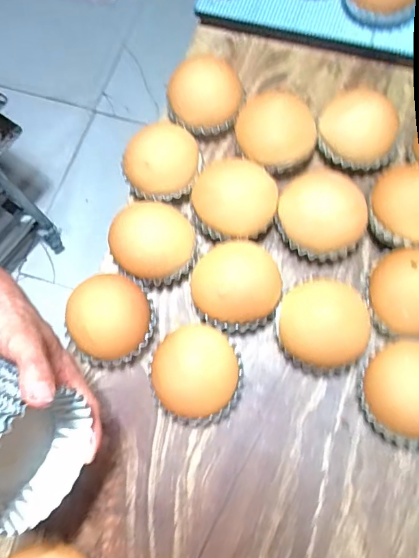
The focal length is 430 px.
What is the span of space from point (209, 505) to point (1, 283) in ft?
0.967

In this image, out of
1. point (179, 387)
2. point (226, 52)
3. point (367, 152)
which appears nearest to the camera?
point (179, 387)

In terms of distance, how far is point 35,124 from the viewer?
1.414 m

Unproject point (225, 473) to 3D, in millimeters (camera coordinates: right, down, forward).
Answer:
(17, 201, 446)

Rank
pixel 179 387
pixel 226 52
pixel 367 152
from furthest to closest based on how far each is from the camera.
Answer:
pixel 226 52, pixel 367 152, pixel 179 387

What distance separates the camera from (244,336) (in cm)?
48.4

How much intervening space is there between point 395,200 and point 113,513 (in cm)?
44.2

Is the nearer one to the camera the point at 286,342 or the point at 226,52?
the point at 286,342

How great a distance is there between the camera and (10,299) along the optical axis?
344 mm

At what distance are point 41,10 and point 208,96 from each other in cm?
133.1

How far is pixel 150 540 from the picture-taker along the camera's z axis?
43.1 centimetres

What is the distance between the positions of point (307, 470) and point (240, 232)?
259mm

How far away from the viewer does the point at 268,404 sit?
1.525 feet

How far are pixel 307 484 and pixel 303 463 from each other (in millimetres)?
19

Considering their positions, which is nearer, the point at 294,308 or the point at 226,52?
the point at 294,308

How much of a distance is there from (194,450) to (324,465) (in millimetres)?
134

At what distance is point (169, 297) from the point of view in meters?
0.502

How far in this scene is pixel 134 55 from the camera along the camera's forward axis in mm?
1436

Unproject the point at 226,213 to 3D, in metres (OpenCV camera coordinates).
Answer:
(0.019, -0.074, 0.484)

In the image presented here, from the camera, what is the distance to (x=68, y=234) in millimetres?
1360

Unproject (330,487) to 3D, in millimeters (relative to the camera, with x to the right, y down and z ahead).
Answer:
(122, 210, 436)

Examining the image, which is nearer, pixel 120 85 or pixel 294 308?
pixel 294 308

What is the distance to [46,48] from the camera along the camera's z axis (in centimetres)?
145.9
